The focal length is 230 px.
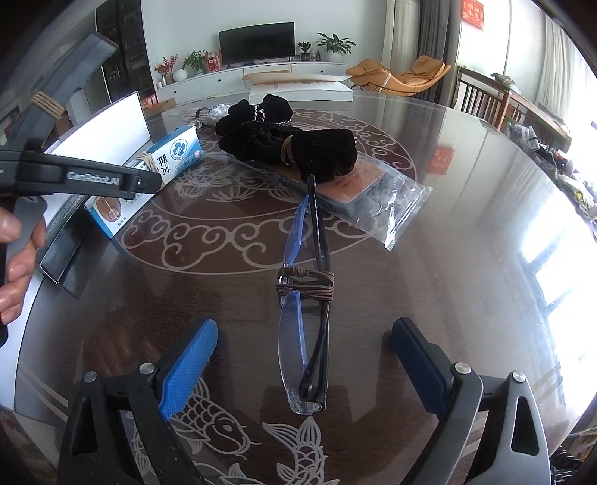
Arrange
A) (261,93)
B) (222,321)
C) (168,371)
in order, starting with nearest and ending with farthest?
(168,371), (222,321), (261,93)

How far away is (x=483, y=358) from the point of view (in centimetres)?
9.8

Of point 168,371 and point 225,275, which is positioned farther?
point 225,275

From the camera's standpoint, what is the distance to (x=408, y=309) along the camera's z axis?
0.12m

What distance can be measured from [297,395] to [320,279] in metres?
0.06

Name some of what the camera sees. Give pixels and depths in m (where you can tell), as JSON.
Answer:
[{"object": "glasses", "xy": [306, 316]}, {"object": "tabletop", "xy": [447, 224], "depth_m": 0.166}]

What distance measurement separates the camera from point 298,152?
0.17 meters

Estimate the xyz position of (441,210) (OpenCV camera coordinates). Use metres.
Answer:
(0.126, -0.041, 0.176)

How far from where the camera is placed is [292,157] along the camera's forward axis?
171mm

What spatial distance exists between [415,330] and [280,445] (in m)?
0.09

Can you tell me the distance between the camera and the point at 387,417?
0.09 meters

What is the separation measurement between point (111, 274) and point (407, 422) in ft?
0.75

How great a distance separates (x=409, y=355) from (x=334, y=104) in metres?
0.43

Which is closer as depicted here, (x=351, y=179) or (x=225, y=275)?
(x=225, y=275)

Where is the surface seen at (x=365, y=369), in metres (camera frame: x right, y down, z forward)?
(0.033, 0.057, 0.104)

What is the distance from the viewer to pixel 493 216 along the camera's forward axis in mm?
176

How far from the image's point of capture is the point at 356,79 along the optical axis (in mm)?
1509

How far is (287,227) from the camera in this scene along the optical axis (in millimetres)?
164
